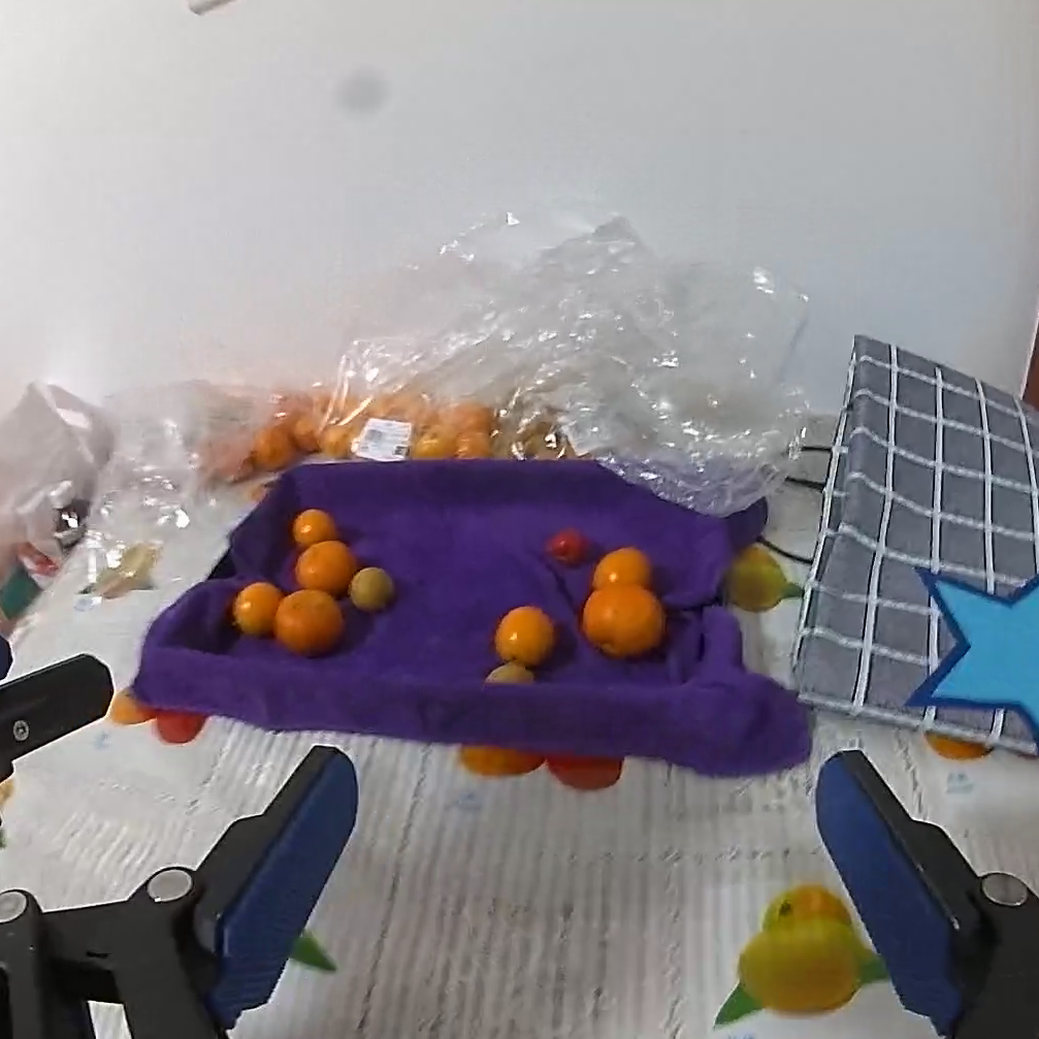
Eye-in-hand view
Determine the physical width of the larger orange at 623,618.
44 millimeters.
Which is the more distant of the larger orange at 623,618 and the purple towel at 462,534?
The purple towel.
